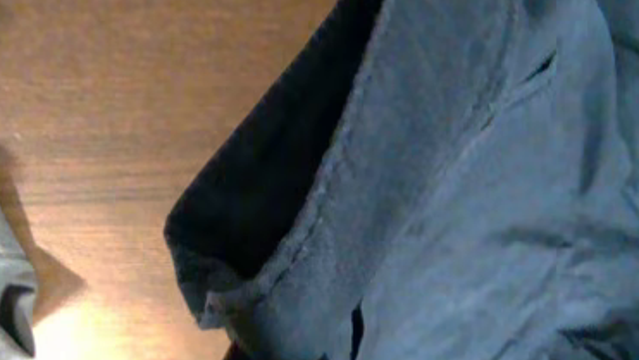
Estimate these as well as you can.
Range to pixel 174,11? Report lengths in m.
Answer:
0.251m.
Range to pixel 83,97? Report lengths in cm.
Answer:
25.5cm.
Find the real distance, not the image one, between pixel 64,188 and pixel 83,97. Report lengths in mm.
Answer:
46mm.
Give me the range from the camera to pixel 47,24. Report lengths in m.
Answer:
0.245m.
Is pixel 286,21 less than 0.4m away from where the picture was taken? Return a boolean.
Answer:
True
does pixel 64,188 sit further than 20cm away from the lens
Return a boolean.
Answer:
True
